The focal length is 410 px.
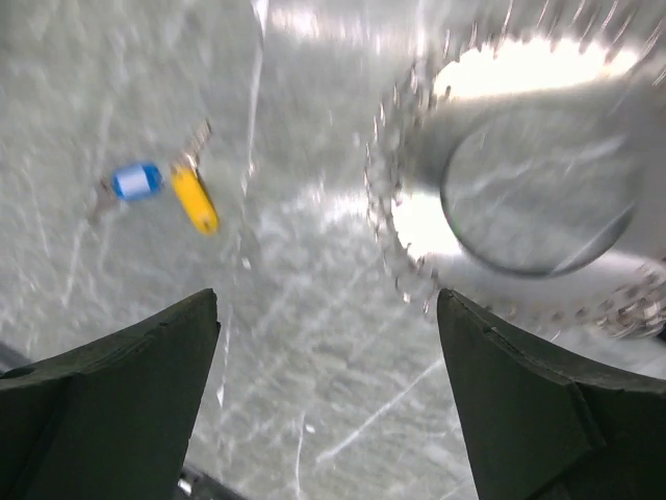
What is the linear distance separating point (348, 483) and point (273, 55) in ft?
1.044

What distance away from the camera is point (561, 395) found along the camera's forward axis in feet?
0.214

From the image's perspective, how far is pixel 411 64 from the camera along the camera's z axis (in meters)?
0.203

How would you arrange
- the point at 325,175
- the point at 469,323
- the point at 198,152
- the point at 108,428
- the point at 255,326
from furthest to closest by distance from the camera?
the point at 255,326 → the point at 198,152 → the point at 325,175 → the point at 469,323 → the point at 108,428

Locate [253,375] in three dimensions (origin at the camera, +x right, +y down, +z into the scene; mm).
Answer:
(-71, 103, 330)

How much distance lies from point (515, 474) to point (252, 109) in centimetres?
22.7

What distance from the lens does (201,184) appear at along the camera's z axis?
0.283 meters

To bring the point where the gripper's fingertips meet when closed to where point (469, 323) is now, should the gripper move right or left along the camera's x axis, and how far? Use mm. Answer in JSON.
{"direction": "right", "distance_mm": 41}

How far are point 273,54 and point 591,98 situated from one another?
0.163m

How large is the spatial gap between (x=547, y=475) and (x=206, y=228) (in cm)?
26.3

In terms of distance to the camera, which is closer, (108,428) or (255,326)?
(108,428)

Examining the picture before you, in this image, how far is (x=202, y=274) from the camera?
31.3cm

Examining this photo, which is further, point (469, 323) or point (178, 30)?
point (178, 30)

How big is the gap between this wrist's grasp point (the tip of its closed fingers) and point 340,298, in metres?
0.120

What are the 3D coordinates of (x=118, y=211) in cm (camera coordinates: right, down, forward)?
(-17.9, -2.9, 32.8)

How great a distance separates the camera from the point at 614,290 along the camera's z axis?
0.200 meters

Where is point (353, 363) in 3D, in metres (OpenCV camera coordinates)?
(0.009, 0.079, 0.283)

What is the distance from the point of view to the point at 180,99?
0.266 meters

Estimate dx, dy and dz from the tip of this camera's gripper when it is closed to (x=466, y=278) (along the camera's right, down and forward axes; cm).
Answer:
(7.6, -0.1, 8.0)

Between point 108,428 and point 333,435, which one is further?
point 333,435

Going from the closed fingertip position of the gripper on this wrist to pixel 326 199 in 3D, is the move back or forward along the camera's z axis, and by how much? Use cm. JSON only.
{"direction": "forward", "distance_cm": 9.9}

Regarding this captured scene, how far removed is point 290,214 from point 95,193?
7.21 inches

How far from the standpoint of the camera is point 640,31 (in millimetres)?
164

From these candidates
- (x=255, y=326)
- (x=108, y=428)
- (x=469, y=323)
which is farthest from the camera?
(x=255, y=326)

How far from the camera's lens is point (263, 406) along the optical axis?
0.338m

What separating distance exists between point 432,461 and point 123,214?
0.300 metres

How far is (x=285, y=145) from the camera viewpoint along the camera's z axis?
0.808ft
